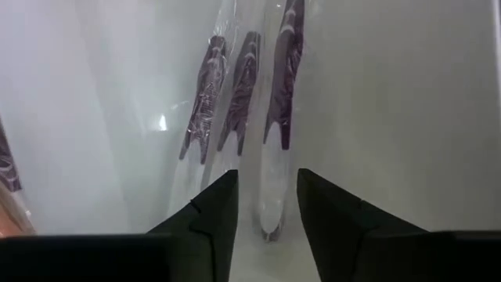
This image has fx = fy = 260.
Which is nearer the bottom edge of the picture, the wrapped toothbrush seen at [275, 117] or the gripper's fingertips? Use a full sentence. The gripper's fingertips are nearer the bottom of the picture than the wrapped toothbrush seen at [275, 117].
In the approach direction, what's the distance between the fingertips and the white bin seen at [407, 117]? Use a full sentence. Moving straight along its axis, the tool tip reaches the level of the white bin seen at [407, 117] after 3.9 cm.
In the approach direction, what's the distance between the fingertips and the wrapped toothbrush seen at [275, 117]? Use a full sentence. Moving straight along its axis, the tool tip reaches the level of the wrapped toothbrush seen at [275, 117] after 2.1 cm.
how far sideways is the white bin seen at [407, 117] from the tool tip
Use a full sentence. The arm's lateral step to align the jaws with the white bin seen at [407, 117] is 7.7 cm to the right.
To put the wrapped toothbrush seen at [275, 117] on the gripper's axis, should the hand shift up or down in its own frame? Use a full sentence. In gripper coordinates, pointing straight at the wrapped toothbrush seen at [275, 117] requires the gripper to move up.
